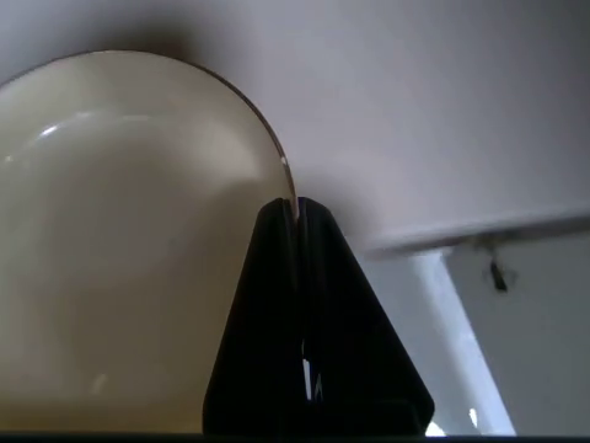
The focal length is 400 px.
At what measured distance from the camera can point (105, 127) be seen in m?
0.164

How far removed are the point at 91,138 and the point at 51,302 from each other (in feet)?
0.232

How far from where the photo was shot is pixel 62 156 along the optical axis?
164mm

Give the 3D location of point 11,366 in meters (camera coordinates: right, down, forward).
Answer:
(-0.112, 0.057, 0.150)

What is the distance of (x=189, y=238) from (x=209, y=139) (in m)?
0.041

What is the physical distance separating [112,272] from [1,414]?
0.209 ft

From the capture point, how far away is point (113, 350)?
16.0cm

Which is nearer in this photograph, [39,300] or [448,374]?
[39,300]

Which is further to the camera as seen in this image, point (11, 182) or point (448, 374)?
point (448, 374)

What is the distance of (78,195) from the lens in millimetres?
166

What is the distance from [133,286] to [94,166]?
5.4 centimetres

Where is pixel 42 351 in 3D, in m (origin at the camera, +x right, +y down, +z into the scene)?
(-0.103, 0.053, 0.156)

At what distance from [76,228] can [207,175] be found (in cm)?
6.1

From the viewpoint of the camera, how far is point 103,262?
16.4 centimetres

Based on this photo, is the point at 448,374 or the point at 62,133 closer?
the point at 62,133

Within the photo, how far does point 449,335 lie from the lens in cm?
52.1

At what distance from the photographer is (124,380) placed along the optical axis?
15.7cm

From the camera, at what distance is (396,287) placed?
530mm

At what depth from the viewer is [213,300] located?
160 mm

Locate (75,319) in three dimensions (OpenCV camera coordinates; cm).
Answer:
(-9.2, 4.1, 16.2)

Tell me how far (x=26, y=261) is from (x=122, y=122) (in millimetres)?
71
